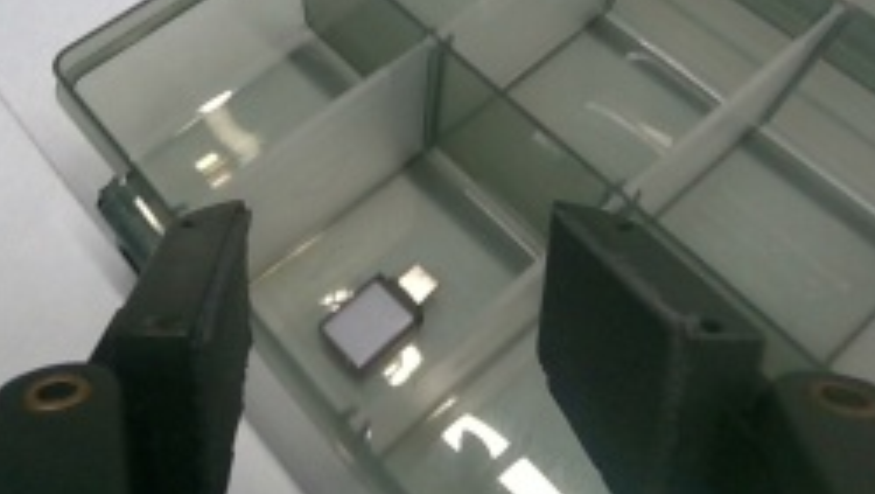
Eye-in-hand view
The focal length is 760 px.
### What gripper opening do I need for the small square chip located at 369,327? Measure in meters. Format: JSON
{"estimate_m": 0.015}

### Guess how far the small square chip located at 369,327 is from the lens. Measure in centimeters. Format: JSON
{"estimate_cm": 16.2}

